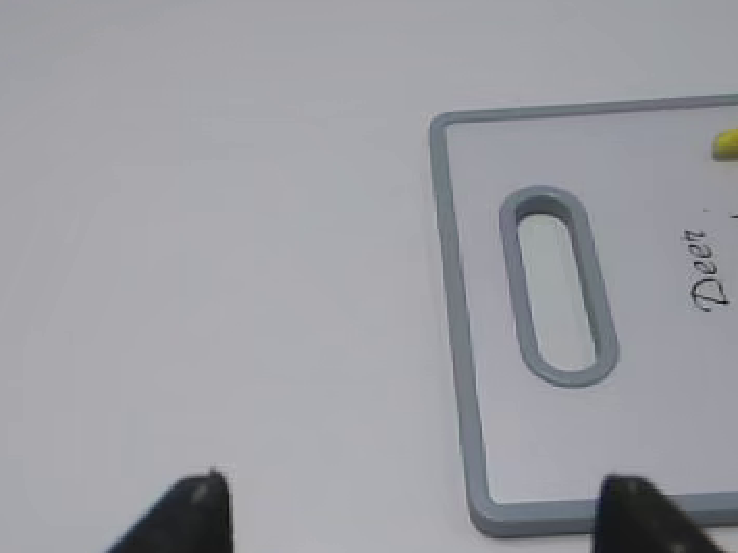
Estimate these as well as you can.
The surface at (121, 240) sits 0.486 m from the camera.
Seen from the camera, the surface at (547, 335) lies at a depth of 0.429 m.
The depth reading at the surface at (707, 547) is 0.099 m.
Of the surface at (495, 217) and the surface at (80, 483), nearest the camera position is the surface at (80, 483).
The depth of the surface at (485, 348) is 0.425 m.
